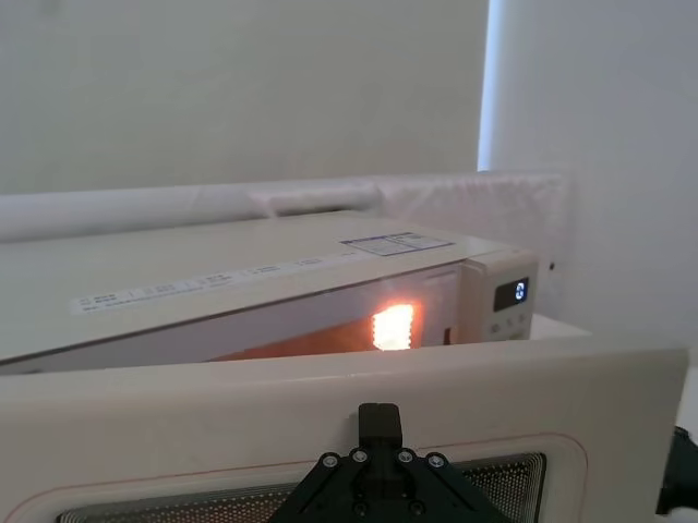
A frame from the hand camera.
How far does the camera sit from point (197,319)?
23.4 cm

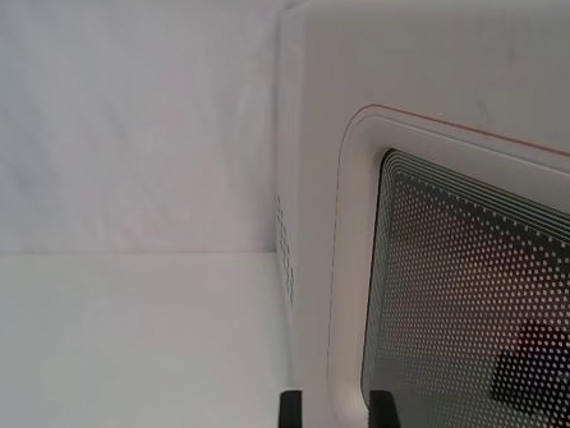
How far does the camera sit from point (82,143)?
51.2 cm

